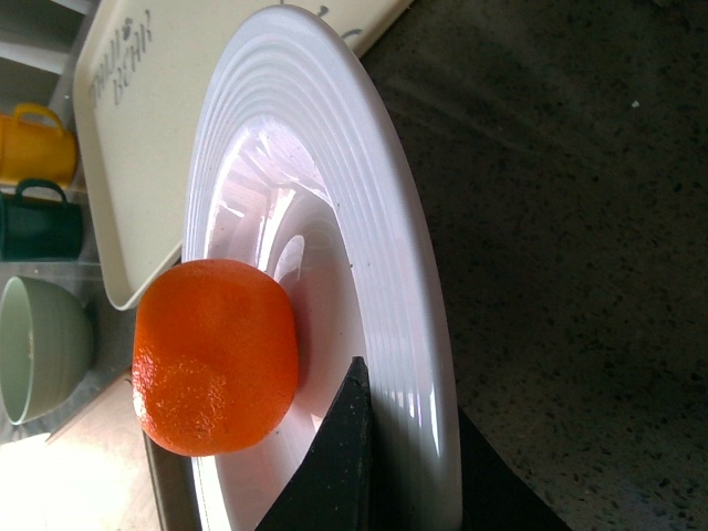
Grasp planning: width of the orange (cm)?
5.3 cm.

depth of the orange
Give it in cm.
13.9 cm.

please estimate depth for the plate at (301, 193)
Give it in cm.
15.0 cm.

